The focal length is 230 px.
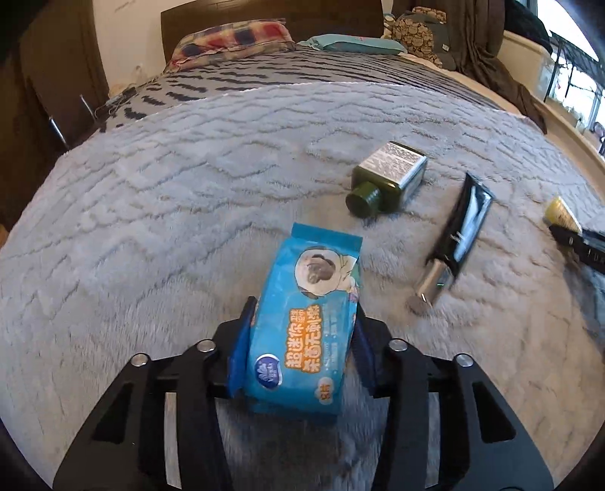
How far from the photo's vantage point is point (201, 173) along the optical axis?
0.626 feet

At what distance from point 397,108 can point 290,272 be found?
0.317m

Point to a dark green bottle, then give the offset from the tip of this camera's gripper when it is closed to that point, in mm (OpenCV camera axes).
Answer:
(389, 177), offset (58, -79, 15)

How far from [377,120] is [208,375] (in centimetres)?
30.1

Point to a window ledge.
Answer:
(548,113)

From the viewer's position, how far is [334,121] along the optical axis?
0.825 feet

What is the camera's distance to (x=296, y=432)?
3.08 inches

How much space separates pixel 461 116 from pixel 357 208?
352 millimetres

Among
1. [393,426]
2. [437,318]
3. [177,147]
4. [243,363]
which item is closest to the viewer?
[393,426]

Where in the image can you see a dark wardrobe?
(49, 76)

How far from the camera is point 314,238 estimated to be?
0.398ft

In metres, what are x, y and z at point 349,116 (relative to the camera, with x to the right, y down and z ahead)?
(0.058, -0.161, 0.259)

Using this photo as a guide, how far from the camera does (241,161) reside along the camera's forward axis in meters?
0.203

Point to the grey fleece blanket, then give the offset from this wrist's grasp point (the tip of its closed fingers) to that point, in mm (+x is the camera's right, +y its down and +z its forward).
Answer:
(189, 211), offset (-86, -59, 30)

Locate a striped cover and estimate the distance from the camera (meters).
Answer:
[283,71], 0.527 meters

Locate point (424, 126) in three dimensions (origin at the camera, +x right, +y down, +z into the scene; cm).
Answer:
(16.1, -15.5, 25.0)

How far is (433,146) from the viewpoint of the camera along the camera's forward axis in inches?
8.52

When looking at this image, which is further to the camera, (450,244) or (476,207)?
(476,207)

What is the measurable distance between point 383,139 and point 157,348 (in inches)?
10.44

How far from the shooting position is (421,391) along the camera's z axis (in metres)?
0.052

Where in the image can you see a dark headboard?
[264, 11]

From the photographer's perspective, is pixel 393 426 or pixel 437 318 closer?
pixel 393 426

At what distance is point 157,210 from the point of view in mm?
162
